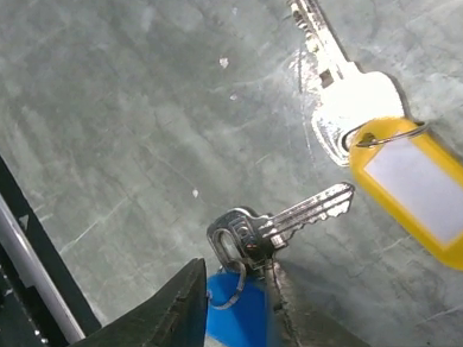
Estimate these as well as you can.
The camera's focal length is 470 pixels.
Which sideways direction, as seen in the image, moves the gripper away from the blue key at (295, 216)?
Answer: left
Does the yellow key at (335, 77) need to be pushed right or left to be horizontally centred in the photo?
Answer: left
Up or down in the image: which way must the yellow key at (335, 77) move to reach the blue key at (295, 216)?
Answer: down
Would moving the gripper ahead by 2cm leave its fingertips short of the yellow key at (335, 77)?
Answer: yes
